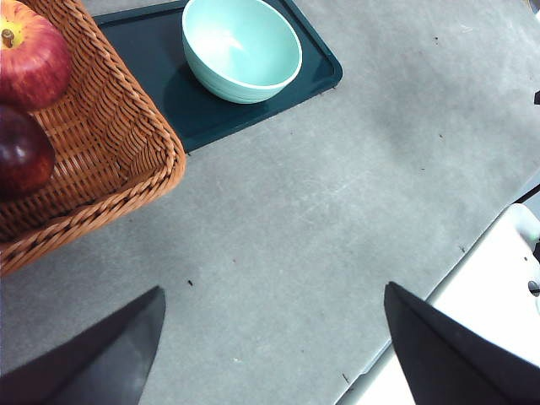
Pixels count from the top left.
- If I poke the basket at (127, 110) on its left side, will it slide toward the centre of the photo?
- yes
- Suppose the image is cut in two down the middle and only the left piece is saved. Is the plum in the saved piece?
- yes
